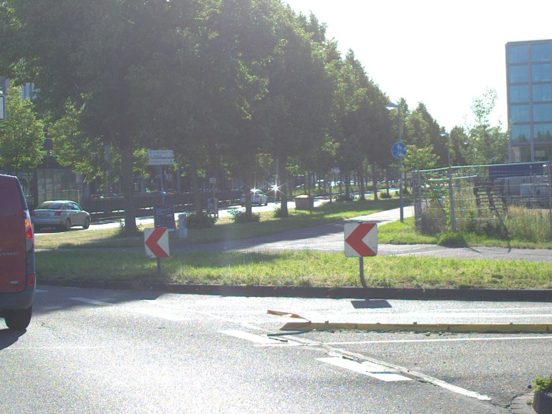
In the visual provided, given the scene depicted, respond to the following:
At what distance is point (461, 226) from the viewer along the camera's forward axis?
1305 inches

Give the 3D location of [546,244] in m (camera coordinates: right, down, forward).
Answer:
(6.22, 0.86, 29.60)

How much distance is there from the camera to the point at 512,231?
31.6 meters

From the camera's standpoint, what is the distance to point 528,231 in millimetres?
31088

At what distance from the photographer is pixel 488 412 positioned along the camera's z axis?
8823 millimetres

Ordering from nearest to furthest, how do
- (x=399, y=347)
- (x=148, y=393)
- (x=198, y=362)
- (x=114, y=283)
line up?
(x=148, y=393), (x=198, y=362), (x=399, y=347), (x=114, y=283)

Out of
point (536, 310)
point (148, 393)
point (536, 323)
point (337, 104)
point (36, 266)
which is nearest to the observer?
point (148, 393)

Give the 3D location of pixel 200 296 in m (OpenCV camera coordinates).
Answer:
(-1.16, 1.35, 19.63)

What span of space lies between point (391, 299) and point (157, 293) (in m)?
4.14

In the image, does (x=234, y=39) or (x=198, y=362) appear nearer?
(x=198, y=362)

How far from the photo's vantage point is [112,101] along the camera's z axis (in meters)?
42.0

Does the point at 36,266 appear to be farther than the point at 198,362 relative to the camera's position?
Yes

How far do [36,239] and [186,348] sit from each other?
215 centimetres

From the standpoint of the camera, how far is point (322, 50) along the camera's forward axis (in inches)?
2522

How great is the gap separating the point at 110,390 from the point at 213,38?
34.4 metres

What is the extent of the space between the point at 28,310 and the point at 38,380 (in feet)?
10.0

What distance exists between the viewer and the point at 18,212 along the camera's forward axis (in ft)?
44.2

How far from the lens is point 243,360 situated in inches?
457

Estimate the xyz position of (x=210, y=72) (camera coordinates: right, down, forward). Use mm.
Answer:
(-2157, -4377, 42051)

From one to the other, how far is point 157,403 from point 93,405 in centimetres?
47

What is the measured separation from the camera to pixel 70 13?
4069cm

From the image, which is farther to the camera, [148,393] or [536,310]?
[536,310]

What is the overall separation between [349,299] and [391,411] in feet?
31.8
